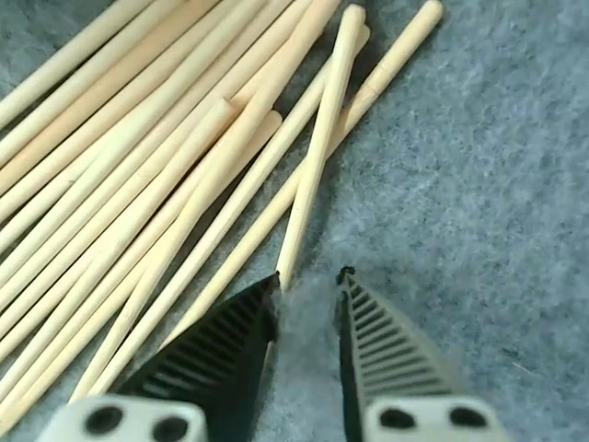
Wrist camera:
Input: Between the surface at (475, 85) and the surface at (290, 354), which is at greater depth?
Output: The surface at (290, 354).
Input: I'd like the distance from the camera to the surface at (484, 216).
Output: 123 mm.
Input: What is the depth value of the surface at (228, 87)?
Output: 118 mm.
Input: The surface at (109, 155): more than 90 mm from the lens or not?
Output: Yes.
